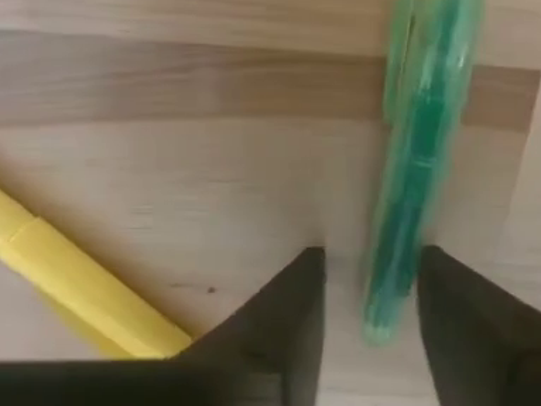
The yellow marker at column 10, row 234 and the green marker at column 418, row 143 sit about 8.9cm from each other.
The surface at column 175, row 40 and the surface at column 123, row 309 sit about 6.2cm from each other.
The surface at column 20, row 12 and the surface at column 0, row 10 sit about 0.4cm from each other.
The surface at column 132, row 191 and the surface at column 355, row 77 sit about 5.5cm from each other.
